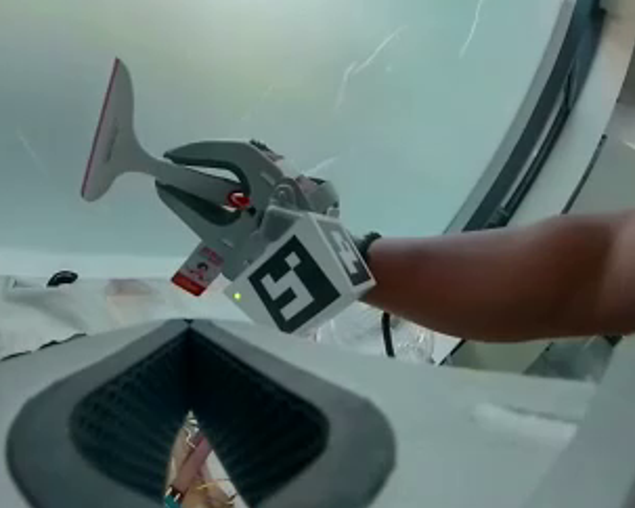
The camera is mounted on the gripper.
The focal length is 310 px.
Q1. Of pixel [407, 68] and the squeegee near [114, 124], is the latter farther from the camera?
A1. No.

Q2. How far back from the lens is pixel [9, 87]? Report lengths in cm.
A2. 15.1 centimetres.

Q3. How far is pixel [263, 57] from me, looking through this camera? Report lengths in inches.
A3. 12.2 inches.

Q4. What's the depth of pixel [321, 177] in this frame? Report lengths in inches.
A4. 21.4 inches.

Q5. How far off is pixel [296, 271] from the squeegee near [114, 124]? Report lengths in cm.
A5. 21.6 centimetres.

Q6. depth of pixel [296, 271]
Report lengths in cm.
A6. 23.1 centimetres.

